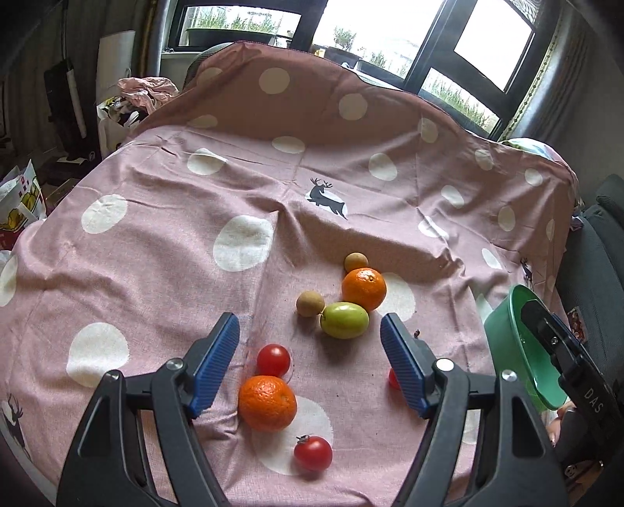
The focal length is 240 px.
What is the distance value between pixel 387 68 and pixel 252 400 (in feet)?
4.481

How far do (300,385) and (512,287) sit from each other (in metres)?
0.296

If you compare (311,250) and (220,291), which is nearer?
(220,291)

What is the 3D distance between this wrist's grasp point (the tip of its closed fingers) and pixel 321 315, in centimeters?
8.3

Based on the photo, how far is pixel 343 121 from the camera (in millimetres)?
466

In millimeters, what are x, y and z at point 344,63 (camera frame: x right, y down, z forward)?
(162, -969, 915)

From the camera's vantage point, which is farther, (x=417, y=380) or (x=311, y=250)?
(x=311, y=250)

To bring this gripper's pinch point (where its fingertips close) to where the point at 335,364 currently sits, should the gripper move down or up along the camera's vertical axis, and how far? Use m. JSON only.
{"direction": "down", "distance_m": 0.064}

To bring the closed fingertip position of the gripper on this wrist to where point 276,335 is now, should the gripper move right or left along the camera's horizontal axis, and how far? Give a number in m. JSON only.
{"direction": "left", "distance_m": 0.032}

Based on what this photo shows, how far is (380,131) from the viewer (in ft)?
1.553

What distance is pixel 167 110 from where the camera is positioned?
378mm

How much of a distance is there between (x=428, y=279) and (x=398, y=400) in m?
0.175

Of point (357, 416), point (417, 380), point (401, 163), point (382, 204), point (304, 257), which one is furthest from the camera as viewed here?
point (401, 163)

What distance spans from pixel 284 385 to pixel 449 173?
582 mm

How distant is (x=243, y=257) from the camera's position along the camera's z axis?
218 millimetres

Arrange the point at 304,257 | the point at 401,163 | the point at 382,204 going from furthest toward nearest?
the point at 401,163 > the point at 382,204 > the point at 304,257

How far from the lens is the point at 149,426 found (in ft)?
0.350

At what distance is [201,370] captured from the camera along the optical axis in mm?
72

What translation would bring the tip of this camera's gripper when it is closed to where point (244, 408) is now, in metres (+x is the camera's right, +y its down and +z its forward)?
(-0.044, 0.064, -0.004)

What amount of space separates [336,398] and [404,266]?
19.2 cm

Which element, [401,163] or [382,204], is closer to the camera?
[382,204]

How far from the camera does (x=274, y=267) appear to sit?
0.775ft

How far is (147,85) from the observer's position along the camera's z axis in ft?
1.204

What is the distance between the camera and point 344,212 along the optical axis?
1.154 ft

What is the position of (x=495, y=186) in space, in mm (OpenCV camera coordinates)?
(503, -190, 499)

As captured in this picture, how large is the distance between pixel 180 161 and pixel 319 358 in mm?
340

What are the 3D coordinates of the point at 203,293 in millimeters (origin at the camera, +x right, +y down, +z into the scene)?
(-96, 34, 192)
